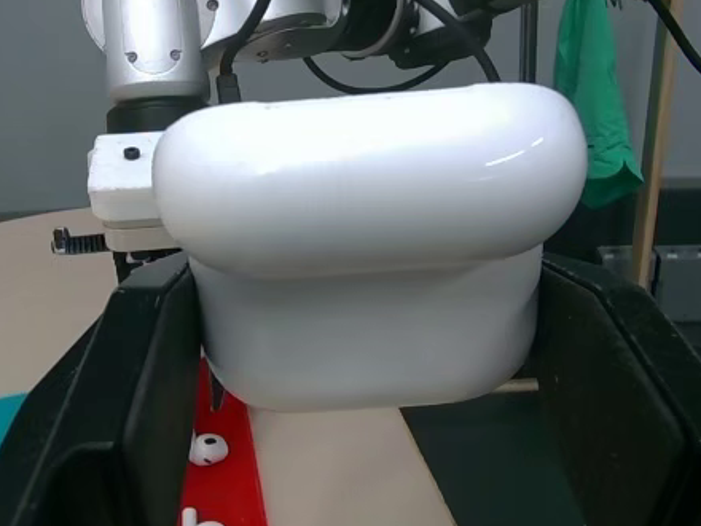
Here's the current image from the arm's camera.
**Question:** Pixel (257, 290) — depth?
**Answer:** About 8.4 cm.

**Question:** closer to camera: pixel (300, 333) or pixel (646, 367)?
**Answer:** Pixel (646, 367).

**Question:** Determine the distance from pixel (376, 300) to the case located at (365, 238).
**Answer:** About 1.5 cm.

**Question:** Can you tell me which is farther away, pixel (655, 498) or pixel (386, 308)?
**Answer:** Pixel (386, 308).

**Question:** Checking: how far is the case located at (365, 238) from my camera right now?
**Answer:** About 7.3 cm.

